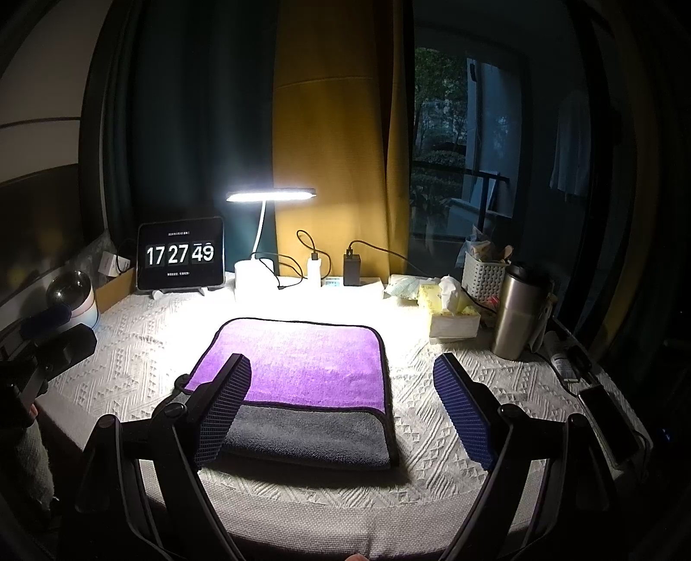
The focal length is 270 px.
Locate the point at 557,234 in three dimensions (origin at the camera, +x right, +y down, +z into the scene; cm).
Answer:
(153.1, -33.7, 141.5)

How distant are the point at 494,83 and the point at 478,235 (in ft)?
7.471

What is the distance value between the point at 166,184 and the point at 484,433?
31.67 inches

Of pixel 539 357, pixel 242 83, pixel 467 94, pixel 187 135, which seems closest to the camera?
pixel 539 357

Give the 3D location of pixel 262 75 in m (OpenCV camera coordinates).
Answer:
(-0.195, -0.503, 0.483)

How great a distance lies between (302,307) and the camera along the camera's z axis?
57.4cm

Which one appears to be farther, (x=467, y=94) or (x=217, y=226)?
(x=467, y=94)

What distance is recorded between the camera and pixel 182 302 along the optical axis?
53.8 centimetres

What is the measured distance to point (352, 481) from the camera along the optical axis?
0.226 metres

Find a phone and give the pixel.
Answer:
[609, 423]

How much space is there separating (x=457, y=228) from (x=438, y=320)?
2280 millimetres

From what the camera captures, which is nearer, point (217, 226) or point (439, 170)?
point (217, 226)

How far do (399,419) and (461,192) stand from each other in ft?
8.179

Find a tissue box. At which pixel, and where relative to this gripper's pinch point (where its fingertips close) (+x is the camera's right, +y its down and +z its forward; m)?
[449, 310], offset (0.179, 0.012, 0.290)

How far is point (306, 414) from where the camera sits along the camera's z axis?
0.307 meters

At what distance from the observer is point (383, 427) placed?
0.278 metres

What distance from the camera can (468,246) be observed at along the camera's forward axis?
592 millimetres

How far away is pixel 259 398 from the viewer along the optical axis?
329mm

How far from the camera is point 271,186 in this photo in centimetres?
60.8
